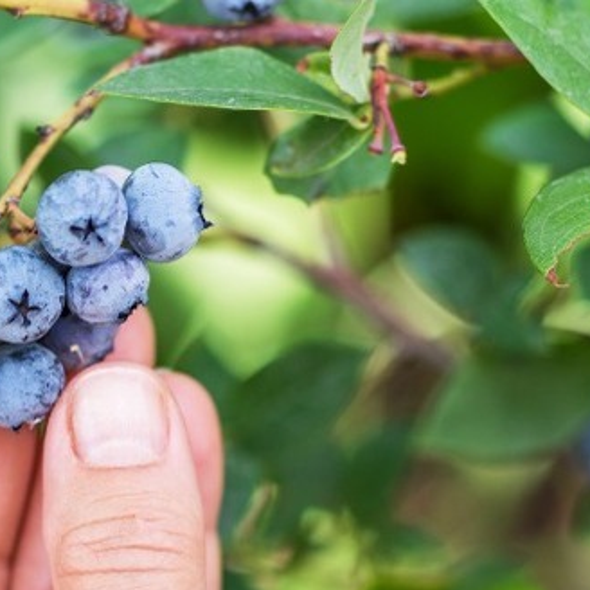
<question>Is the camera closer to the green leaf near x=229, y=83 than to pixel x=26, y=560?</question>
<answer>yes</answer>
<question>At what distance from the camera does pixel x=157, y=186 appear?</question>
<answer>10.1 in</answer>
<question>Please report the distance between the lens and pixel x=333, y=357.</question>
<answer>14.1 in</answer>
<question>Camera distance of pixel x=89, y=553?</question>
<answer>10.4 in</answer>
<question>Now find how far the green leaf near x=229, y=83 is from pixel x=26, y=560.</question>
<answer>3.5 in</answer>
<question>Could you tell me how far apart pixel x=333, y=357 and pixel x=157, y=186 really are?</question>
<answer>4.2 in</answer>
